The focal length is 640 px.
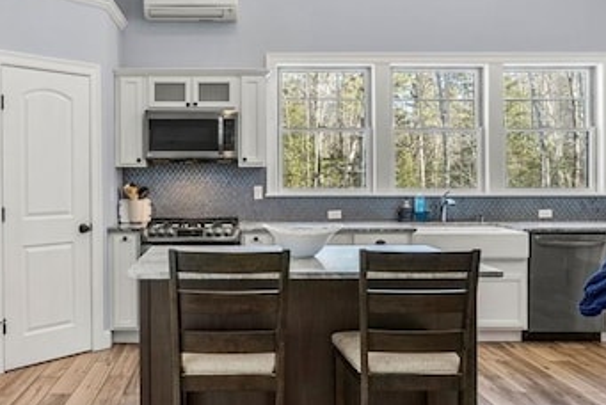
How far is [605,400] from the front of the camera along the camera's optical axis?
3852 mm

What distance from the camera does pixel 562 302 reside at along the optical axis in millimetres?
5144

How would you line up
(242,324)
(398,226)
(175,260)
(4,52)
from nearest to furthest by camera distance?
(175,260) → (242,324) → (4,52) → (398,226)

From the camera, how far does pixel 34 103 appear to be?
424 cm

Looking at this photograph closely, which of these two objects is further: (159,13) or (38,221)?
(159,13)

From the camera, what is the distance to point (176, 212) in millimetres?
5332

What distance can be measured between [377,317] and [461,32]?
12.0ft

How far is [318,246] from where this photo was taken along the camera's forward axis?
3.01m

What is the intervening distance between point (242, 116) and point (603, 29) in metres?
3.23

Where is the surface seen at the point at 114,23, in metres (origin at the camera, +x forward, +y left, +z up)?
(5.03, 1.53, 1.45)

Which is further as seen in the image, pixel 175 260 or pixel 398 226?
pixel 398 226

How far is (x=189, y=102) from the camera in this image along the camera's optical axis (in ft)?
16.6

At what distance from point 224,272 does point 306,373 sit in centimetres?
80

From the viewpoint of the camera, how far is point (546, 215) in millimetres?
5736

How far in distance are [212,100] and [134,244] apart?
1321 mm

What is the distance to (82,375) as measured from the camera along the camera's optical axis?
4.04m

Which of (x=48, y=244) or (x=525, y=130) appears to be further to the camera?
(x=525, y=130)

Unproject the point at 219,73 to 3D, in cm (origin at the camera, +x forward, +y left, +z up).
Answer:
(512, 68, 105)

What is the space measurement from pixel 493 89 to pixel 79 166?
3563 millimetres

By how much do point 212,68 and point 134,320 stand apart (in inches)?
84.5

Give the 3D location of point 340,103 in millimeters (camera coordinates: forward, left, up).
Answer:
(5702, -318, 875)

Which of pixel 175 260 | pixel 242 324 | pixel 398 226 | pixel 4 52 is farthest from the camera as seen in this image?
pixel 398 226
